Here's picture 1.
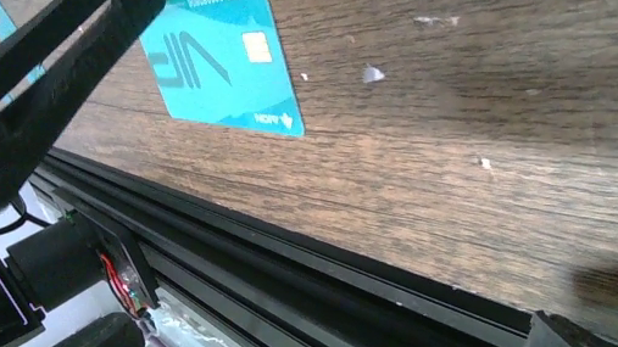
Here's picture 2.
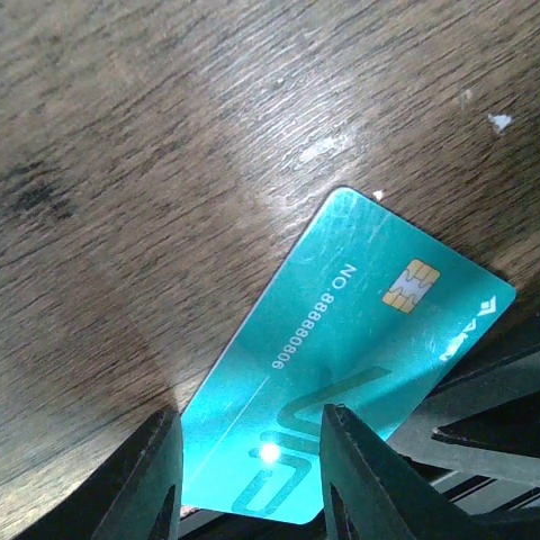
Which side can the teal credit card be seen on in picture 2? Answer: right
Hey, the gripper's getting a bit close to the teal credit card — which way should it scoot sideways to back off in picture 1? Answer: right
